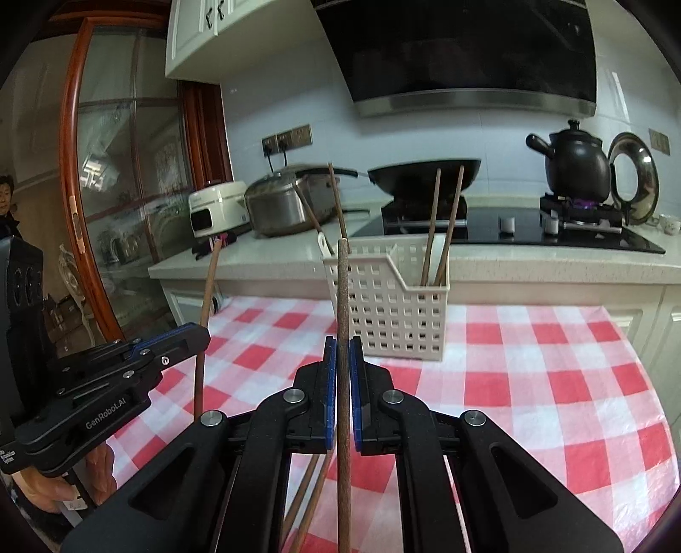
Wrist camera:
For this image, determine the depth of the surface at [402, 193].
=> 610mm.
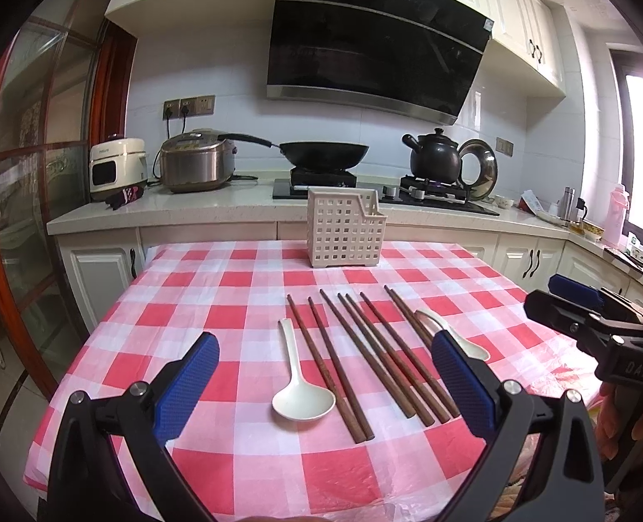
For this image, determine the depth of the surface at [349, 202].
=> 456mm.
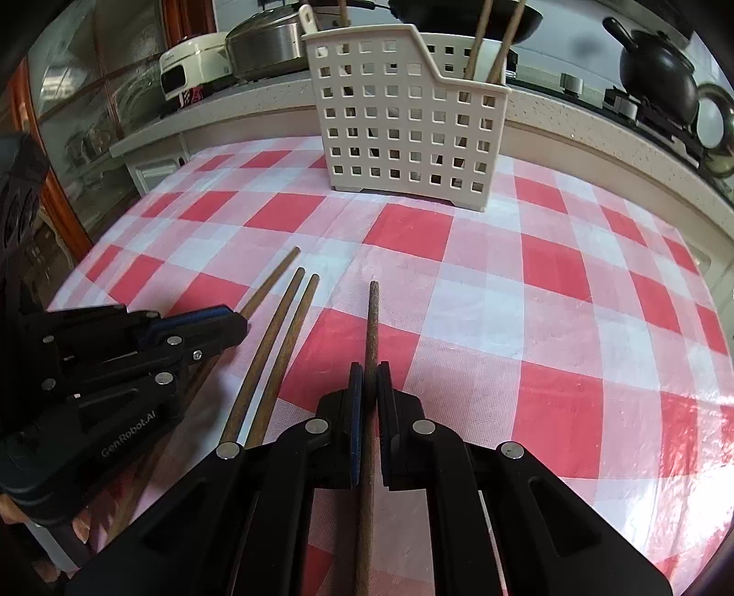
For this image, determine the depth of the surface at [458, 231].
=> 197mm.
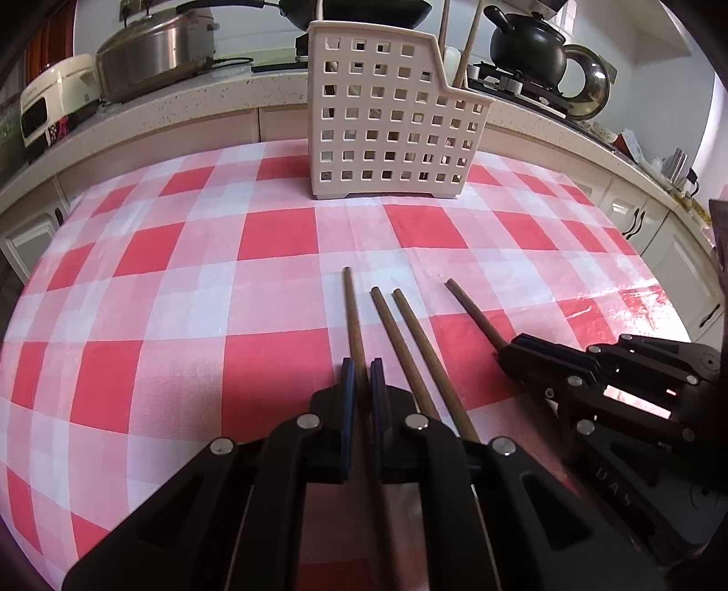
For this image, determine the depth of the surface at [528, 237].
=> 225mm.
